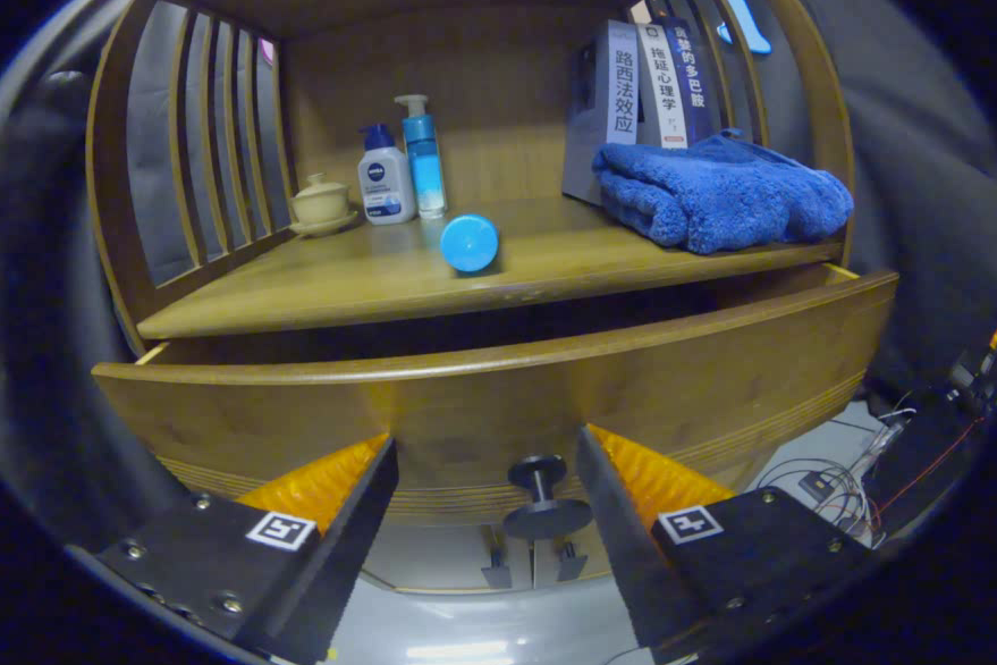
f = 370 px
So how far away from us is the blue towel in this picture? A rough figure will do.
18 centimeters

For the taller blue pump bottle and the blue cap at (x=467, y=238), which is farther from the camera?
the taller blue pump bottle

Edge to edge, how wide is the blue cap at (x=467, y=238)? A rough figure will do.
3 centimeters

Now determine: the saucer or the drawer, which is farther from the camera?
the saucer

